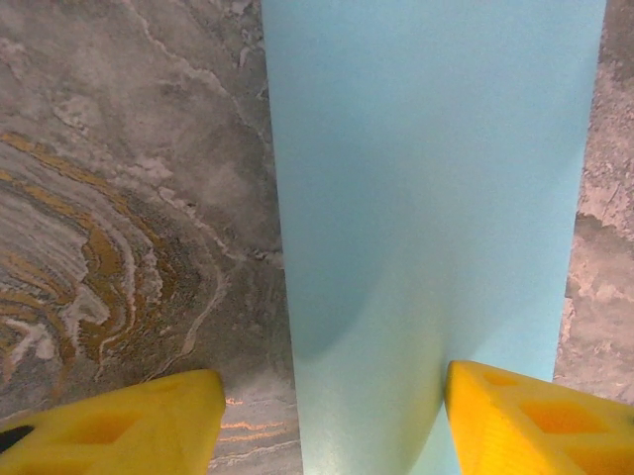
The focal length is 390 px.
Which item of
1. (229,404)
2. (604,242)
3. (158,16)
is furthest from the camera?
(604,242)

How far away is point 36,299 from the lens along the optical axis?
76 millimetres

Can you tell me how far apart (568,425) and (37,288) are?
103 millimetres

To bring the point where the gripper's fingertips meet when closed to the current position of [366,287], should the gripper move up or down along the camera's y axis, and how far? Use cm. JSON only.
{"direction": "up", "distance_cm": 2.4}

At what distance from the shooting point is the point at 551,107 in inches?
3.73

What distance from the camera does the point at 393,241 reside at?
3.48 inches

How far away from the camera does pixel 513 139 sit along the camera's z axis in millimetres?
93

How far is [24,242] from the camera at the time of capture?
72 mm

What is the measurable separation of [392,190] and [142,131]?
5.2cm

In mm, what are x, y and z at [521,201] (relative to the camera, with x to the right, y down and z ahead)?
(51, -9, 98)

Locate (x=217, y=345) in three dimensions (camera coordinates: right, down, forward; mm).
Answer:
(-24, 25, 90)

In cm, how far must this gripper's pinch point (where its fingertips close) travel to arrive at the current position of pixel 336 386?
0.3

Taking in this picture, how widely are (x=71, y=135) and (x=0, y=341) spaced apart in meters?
0.043

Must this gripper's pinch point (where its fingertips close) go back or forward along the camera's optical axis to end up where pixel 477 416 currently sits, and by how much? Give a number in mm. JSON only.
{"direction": "back", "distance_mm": 18}

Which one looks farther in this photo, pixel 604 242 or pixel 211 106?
pixel 604 242

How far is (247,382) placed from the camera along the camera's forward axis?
0.094m

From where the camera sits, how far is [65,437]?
6.2cm

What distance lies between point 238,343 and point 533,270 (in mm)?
81

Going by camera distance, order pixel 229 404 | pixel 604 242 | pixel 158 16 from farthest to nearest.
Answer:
pixel 604 242 > pixel 229 404 > pixel 158 16

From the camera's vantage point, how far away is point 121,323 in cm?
8.2

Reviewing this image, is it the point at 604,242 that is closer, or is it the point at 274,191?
the point at 274,191

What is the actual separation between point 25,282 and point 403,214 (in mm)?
78

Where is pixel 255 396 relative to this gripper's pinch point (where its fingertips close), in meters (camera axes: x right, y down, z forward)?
(-0.018, 0.004, 0.003)

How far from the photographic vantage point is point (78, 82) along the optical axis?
0.069 meters

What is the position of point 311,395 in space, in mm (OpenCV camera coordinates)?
(-3, 39, 97)

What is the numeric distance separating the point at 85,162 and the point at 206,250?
0.028 m
